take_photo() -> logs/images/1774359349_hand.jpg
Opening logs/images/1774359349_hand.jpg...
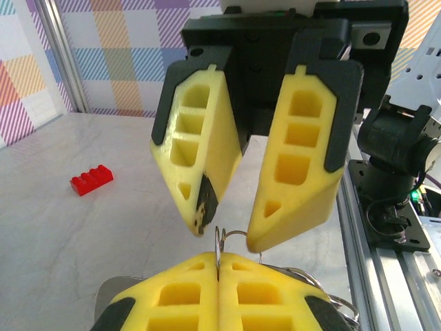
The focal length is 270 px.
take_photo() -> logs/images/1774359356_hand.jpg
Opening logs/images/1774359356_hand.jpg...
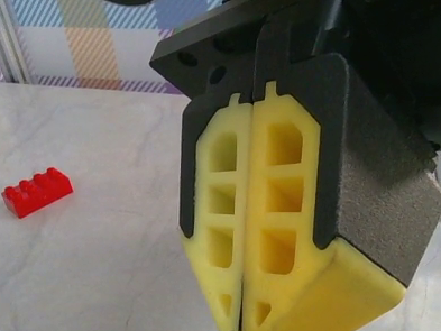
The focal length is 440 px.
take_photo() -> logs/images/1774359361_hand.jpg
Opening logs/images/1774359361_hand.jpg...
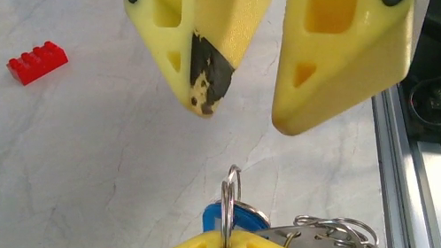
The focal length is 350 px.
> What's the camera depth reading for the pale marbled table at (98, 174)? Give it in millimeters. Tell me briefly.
Roughly 329 mm.
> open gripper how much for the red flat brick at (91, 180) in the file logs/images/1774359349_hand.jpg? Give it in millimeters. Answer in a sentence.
That'd be about 33 mm.
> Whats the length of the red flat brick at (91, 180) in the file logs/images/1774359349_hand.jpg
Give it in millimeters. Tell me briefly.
67 mm end to end.
